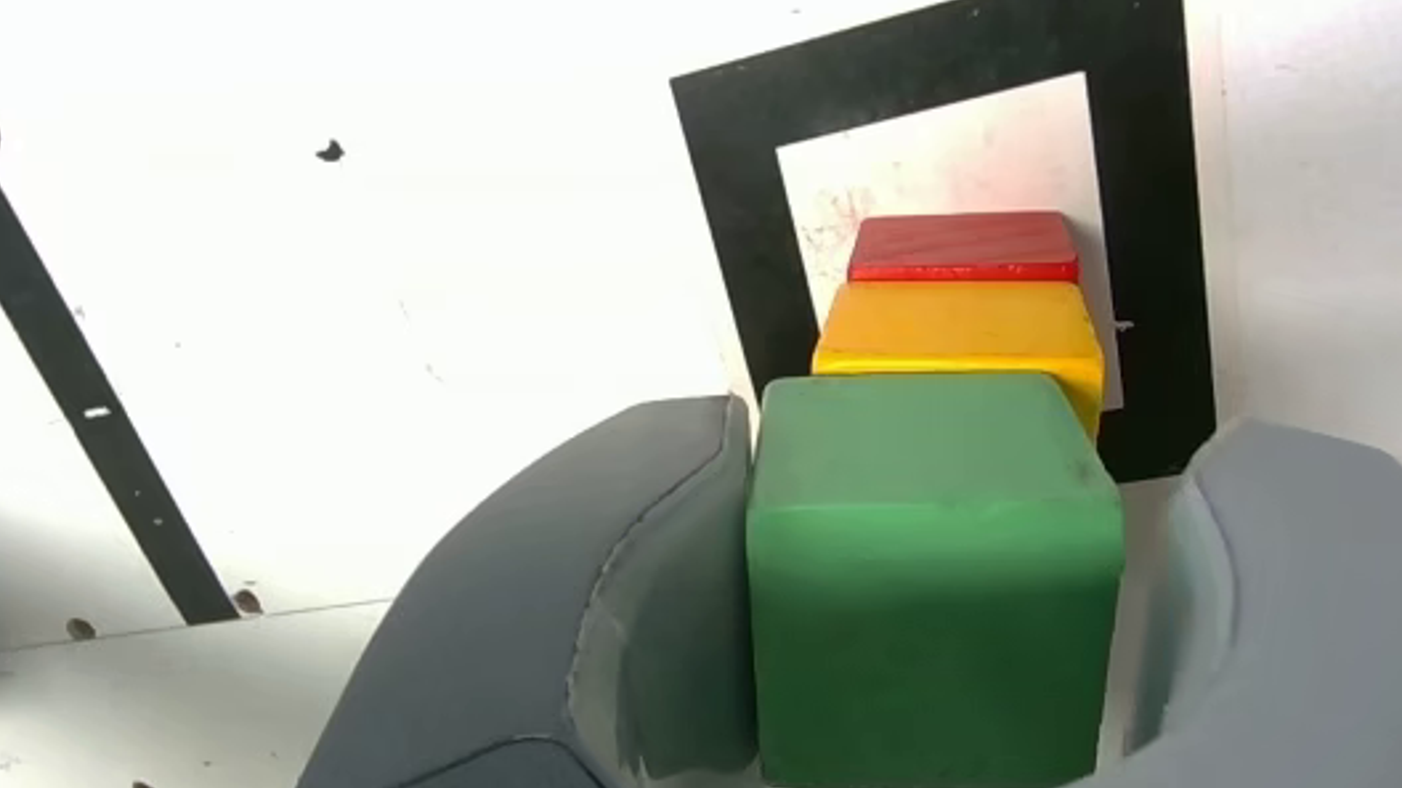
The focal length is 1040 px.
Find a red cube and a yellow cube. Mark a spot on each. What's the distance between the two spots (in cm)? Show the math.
Red cube: at (967, 250), depth ≈ 18.6 cm
Yellow cube: at (957, 338), depth ≈ 15.2 cm
Difference across the image ≈ 2.3 cm
Depth difference = 18.6 - 15.2 = 3.4 cm
Distance = √(difference across the image² + depth difference²) = √(2.3² + 3.4²) = 4.1 cm
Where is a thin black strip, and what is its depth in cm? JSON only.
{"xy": [54, 343], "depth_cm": 27.1}
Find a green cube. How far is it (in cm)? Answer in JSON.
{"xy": [928, 582], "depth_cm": 10.7}
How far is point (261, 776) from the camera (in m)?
0.34
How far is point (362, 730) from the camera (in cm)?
7.8
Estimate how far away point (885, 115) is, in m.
0.21
